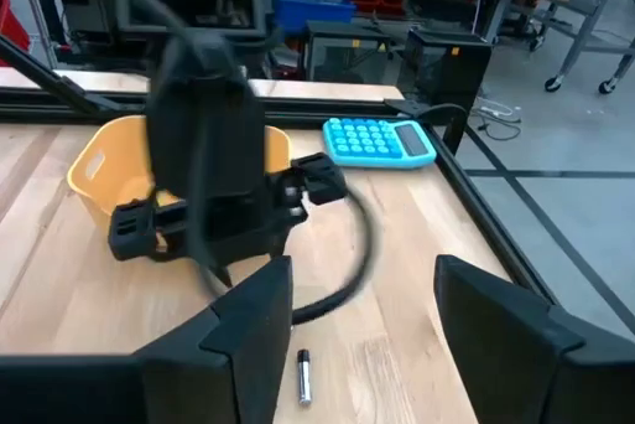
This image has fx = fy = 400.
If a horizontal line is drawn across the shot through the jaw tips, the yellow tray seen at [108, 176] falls above it.
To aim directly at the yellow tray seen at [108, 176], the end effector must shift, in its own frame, down.
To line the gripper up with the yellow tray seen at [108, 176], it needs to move 24 cm to the left.
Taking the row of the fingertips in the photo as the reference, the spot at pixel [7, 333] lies below it.
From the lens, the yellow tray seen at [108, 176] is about 43 cm away.
